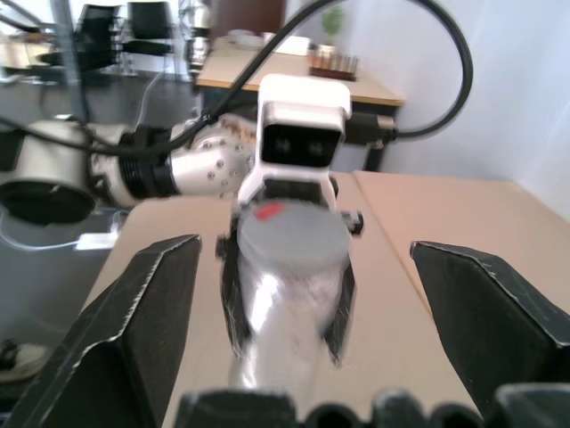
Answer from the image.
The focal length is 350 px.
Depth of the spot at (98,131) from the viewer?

Around 27.6 cm.

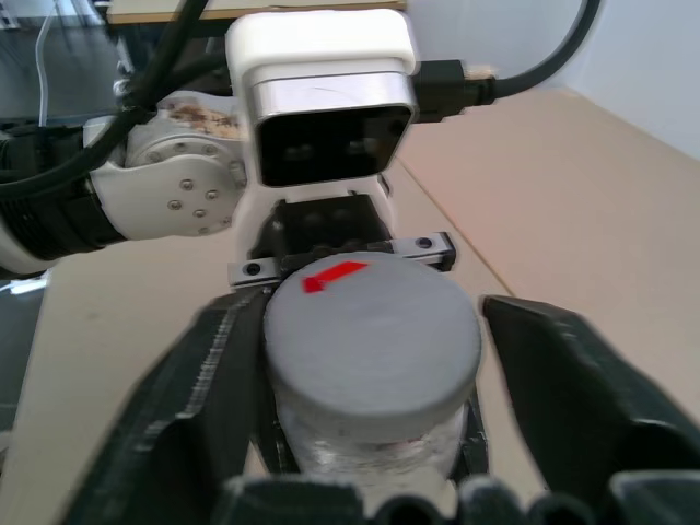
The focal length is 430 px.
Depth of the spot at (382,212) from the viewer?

Around 15.6 cm.

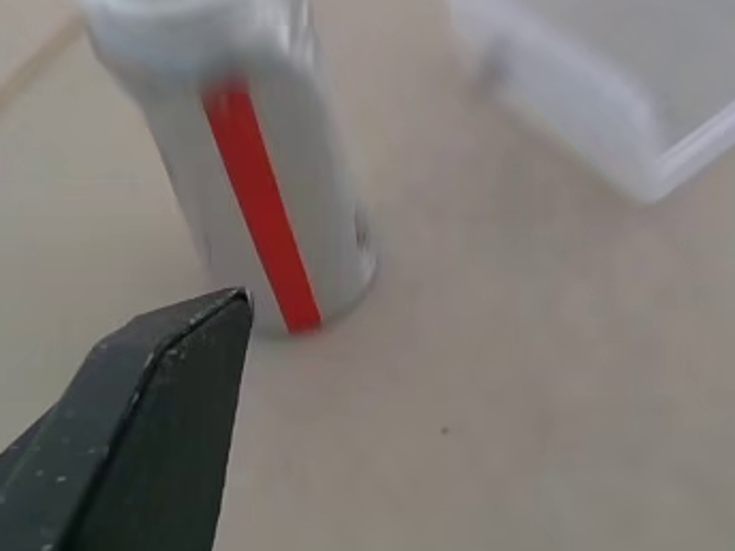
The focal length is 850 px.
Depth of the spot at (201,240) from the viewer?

Around 20.3 cm.

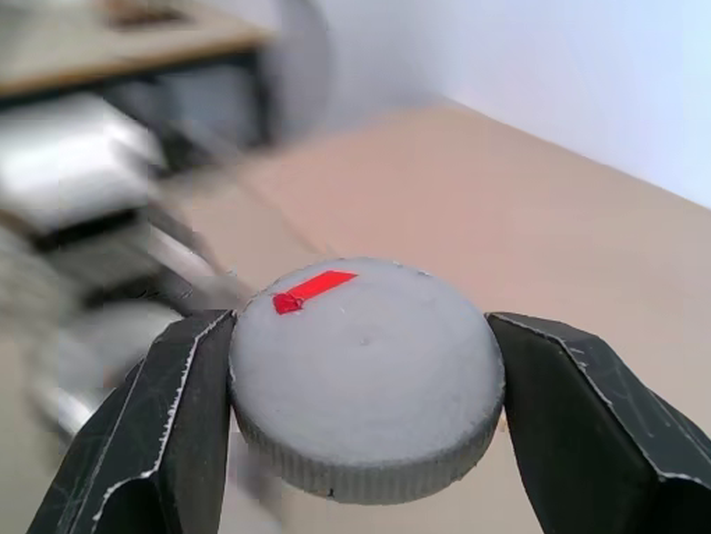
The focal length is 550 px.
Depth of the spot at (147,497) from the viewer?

Around 5.9 cm.

